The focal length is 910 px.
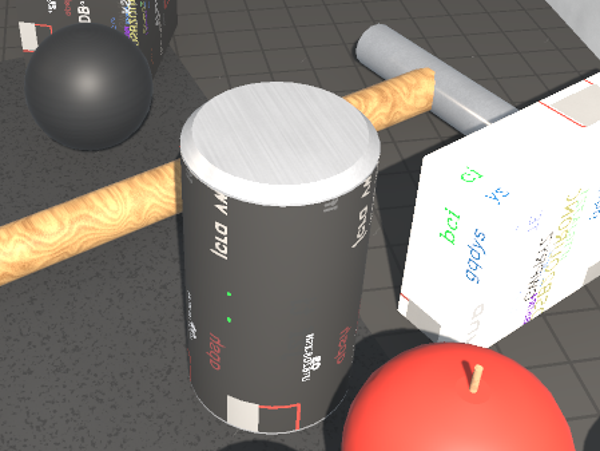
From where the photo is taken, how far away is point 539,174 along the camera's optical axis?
344 millimetres

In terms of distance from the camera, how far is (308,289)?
0.301 m

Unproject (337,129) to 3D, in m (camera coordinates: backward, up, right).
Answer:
(-0.298, 0.032, 0.012)

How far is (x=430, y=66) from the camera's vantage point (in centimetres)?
51.4

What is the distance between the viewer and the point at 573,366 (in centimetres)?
39.0

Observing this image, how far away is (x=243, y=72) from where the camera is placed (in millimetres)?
549

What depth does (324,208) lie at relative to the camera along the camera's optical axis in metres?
0.280

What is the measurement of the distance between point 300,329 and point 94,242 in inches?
5.52

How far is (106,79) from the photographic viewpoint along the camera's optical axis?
0.439 metres

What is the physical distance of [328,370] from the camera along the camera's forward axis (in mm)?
337

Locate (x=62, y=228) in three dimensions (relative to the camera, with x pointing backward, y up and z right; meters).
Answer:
(-0.402, -0.001, -0.106)

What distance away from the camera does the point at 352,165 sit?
284 millimetres

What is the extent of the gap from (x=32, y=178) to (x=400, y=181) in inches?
7.51

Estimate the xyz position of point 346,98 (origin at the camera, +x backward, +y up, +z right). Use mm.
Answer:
(-487, 68, 25)
